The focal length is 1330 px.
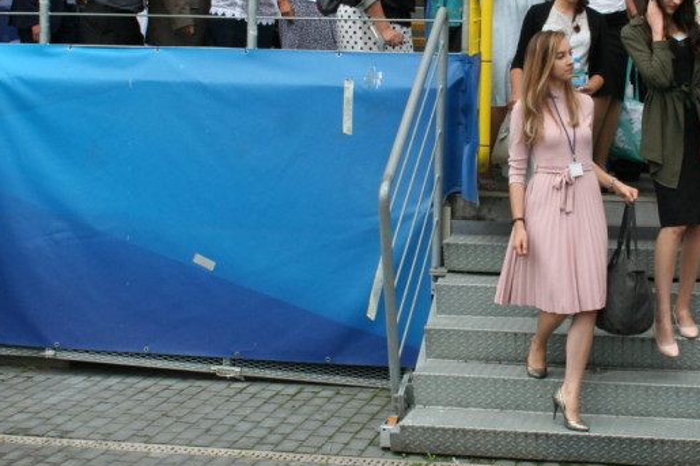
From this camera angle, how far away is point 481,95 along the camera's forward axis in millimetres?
7267

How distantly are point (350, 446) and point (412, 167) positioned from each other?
1605 mm

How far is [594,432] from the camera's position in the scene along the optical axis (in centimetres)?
656

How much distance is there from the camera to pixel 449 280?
7.51m

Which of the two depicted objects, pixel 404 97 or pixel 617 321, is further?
pixel 404 97

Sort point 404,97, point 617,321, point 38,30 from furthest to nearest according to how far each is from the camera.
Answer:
point 38,30 → point 404,97 → point 617,321

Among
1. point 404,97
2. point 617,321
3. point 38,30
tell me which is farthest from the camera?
point 38,30

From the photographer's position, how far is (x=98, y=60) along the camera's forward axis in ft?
27.9

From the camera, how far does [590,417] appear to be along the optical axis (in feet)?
22.2

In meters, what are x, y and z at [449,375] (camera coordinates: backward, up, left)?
(-7.01, -0.75, -0.52)

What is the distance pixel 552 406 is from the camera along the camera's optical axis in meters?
6.86

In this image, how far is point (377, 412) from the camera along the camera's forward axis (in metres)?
7.55

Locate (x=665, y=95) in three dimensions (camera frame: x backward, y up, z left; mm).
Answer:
(-6832, 715, -1644)

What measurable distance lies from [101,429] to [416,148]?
2.31 metres

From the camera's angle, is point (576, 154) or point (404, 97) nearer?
point (576, 154)

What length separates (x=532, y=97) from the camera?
21.4 ft

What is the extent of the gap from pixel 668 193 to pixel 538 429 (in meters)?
1.39

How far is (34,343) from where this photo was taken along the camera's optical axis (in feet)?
28.7

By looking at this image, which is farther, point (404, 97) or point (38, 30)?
point (38, 30)

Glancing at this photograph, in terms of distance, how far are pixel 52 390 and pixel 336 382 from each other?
1.71 m

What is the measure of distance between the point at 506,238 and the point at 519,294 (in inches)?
39.2

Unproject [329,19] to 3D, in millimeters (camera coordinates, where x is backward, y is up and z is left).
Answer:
(-8201, 1311, 126)

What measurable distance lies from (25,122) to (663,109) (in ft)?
13.4
